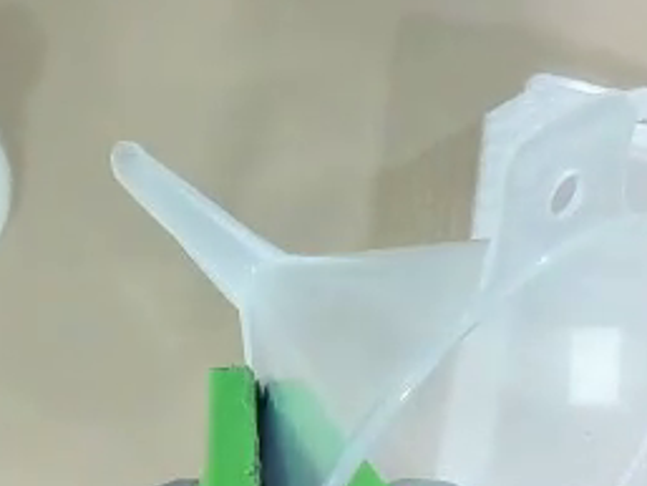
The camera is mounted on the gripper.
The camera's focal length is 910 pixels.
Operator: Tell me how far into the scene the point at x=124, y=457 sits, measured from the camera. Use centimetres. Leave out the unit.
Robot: 46.7
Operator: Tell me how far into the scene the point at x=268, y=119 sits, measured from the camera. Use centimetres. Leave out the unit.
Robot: 48.6
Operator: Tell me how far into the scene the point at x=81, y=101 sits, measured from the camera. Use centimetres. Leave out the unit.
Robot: 45.9
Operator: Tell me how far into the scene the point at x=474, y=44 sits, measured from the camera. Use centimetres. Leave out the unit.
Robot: 51.8
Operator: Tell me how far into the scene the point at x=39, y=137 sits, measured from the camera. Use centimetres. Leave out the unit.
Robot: 45.4
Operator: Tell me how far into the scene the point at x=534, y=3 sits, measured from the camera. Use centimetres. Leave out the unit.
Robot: 52.9
